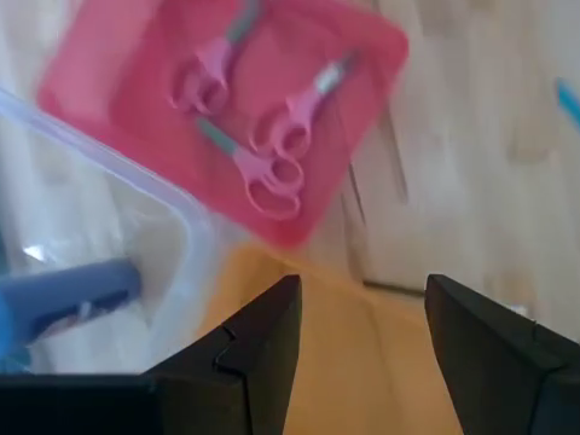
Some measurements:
Is the blue bottle at 50,296 found on the right side of the jaws from the camera's view? Yes or no?
Answer: no
To point my fingers straight at the blue bottle at 50,296, up or down in my image?
Answer: down
Tell me whether the jaws would still fall short of the blue bottle at 50,296 once pushed 30 cm along their axis. Yes or no?
Answer: no
